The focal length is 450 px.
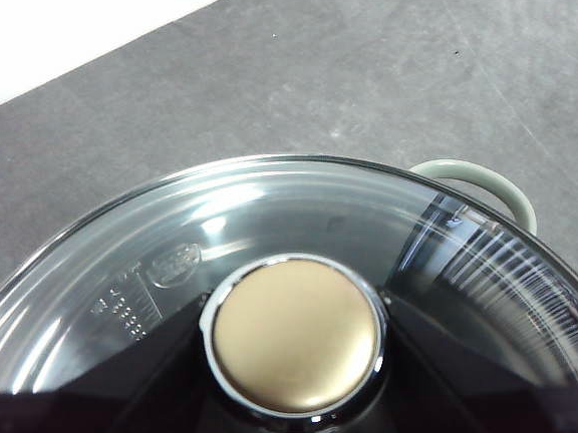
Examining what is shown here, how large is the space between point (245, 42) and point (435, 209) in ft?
1.346

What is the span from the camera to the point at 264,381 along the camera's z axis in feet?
0.300

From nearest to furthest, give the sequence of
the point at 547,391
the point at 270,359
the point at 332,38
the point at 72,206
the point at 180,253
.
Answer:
the point at 547,391 → the point at 270,359 → the point at 180,253 → the point at 72,206 → the point at 332,38

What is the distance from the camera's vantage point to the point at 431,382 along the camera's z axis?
0.092 m

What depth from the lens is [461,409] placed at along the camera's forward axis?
0.270ft

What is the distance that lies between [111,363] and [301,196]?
0.112 m

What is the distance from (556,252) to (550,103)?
0.176 meters

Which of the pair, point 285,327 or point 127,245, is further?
point 127,245

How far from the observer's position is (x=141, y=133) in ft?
1.432

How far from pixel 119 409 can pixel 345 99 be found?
0.417 meters

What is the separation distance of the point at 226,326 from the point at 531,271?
0.122 metres

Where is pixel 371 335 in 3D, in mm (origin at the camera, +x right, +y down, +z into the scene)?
(18, 25, 97)

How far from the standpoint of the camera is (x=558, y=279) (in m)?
0.164

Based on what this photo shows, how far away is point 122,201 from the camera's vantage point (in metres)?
0.178

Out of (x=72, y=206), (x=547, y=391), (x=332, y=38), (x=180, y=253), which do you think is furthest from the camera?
(x=332, y=38)

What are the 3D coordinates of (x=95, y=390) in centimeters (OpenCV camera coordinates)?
(-3.3, 3.0, 7.9)

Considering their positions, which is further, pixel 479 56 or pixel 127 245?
pixel 479 56

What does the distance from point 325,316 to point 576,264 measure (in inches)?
12.32

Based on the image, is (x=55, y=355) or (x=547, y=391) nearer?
(x=547, y=391)

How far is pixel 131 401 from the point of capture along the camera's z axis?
0.082 metres

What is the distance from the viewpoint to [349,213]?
185 millimetres

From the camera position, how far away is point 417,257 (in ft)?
0.586

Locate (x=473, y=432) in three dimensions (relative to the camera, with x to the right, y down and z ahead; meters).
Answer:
(0.032, 0.037, 0.079)
